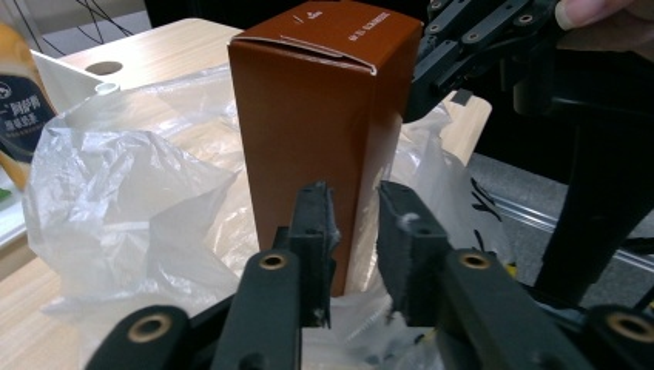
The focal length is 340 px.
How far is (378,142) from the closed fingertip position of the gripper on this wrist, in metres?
0.028

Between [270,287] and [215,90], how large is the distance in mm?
246

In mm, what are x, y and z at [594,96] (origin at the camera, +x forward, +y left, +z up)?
(305, -246, 82)

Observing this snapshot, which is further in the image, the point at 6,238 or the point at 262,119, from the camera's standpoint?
the point at 6,238

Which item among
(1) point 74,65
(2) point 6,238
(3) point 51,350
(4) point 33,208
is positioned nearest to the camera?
(4) point 33,208

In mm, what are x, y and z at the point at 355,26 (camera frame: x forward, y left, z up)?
(114, -10, 54)

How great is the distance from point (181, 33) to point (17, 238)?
18.91 inches

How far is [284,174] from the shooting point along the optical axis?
0.439 feet

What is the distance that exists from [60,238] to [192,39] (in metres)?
0.520

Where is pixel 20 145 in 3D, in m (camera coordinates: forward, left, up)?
(0.267, 0.246, 0.032)

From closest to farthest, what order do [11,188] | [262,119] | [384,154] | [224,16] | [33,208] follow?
[262,119], [384,154], [33,208], [11,188], [224,16]

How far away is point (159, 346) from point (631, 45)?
0.285 metres

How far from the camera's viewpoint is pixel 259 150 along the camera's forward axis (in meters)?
0.130

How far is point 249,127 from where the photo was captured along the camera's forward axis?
12.5 cm

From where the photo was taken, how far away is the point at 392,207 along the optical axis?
0.086m

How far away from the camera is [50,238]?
16.9 centimetres

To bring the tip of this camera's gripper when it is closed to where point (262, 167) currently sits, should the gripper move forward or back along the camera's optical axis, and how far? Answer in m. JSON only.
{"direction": "forward", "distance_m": 0.020}

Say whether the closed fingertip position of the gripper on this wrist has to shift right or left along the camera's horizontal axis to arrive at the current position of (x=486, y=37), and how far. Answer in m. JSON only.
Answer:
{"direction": "right", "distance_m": 0.065}

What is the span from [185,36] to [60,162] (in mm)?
497

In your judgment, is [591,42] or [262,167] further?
[591,42]

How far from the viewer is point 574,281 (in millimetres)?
419

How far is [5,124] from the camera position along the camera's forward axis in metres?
0.254

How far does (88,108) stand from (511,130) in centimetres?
153.7

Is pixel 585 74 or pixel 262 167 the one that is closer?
pixel 262 167

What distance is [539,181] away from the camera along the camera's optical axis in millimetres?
1468

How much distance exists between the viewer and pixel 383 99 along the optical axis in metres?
0.111

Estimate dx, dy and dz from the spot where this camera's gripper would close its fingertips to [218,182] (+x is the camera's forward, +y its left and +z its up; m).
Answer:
(0.069, 0.069, 0.009)
